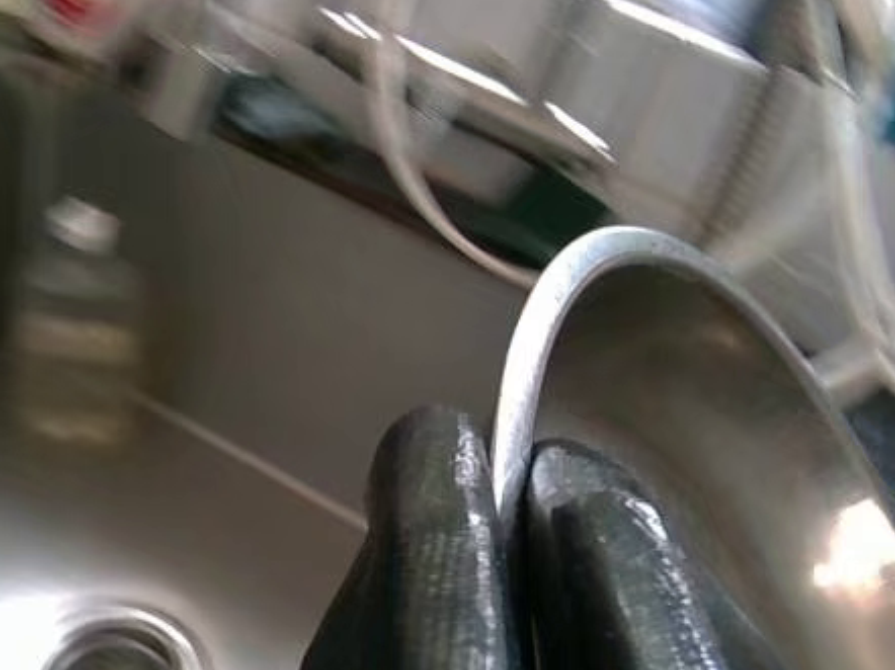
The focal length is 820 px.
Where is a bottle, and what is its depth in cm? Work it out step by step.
Location: (77, 304)
Edges: (17, 320), (138, 320)
Apparent size = 138 - 17 = 121 px
Physical size: about 7.9 cm
Depth = focal length * physical size / apparent size = 820 * 7.9 / 121 = 53.5 cm
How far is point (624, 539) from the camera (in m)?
0.069
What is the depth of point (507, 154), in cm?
46.8
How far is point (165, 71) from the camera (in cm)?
50.0
